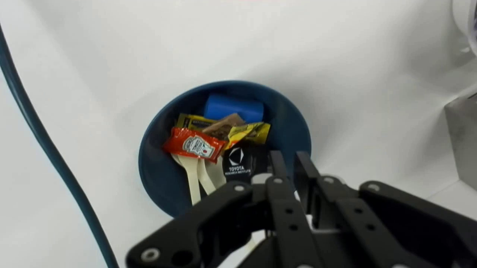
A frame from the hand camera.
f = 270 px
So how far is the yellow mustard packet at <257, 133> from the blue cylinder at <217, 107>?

About 0.064 meters

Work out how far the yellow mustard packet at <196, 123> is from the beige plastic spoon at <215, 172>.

About 0.062 meters

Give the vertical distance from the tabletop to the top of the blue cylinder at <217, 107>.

About 0.033 meters

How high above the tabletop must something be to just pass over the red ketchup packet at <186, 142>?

About 0.043 meters

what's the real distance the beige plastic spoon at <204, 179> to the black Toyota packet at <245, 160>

About 0.053 meters

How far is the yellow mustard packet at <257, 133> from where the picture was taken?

About 0.317 meters

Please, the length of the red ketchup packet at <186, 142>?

About 0.055 meters

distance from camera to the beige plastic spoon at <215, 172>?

About 0.316 meters

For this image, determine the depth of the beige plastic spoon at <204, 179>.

About 0.309 meters

